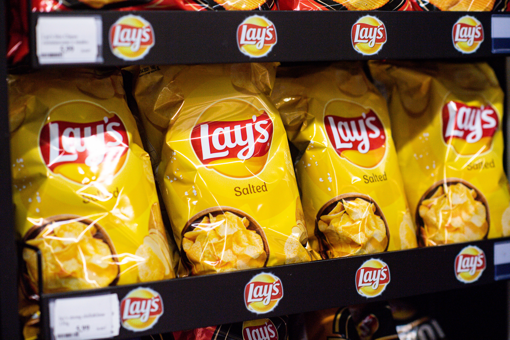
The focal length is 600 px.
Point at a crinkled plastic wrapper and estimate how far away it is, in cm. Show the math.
Pixel: (83, 184)
Edges: (52, 71), (109, 285)
Span in the image = sqrt((109 - 52)^2 + (285 - 71)^2) = 221 px
Physical span: about 23.8 cm
Depth = focal length * physical span / span in the image = 600 * 23.8 / 221 = 64.6 cm
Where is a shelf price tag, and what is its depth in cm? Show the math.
Pixel: (69, 40)
Edges: (35, 40), (102, 39)
Span in the image = sqrt((102 - 35)^2 + (40 - 39)^2) = 67 px
Physical span: about 6.4 cm
Depth = focal length * physical span / span in the image = 600 * 6.4 / 67 = 57.3 cm
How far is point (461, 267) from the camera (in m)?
0.714
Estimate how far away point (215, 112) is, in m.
0.717
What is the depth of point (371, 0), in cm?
71.7
